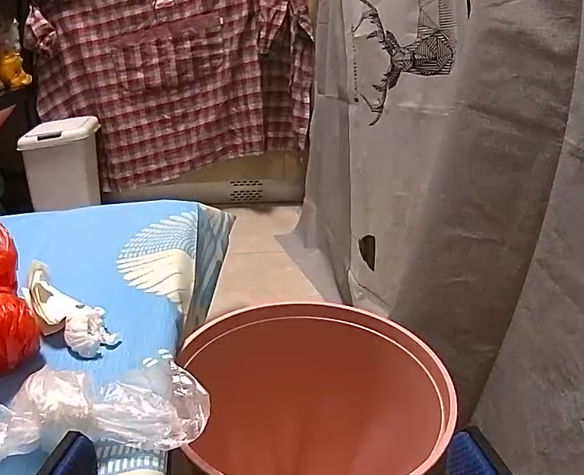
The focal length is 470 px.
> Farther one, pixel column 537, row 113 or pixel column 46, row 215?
pixel column 46, row 215
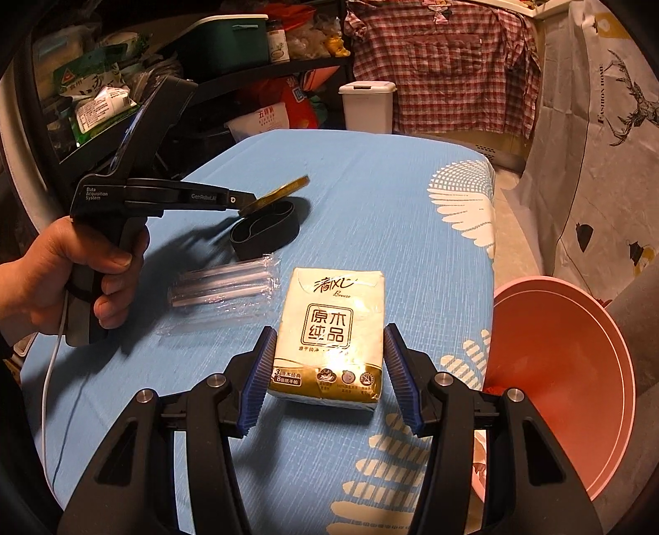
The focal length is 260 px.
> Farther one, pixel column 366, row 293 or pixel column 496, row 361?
pixel column 496, row 361
